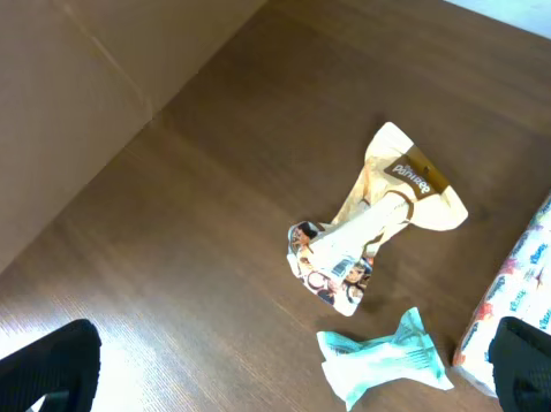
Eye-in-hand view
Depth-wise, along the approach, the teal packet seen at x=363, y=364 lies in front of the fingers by 19.4 centimeters.
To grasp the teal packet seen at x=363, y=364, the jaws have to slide right.
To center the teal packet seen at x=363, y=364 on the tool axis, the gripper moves 5.4 centimeters to the right and 23.0 centimeters down.
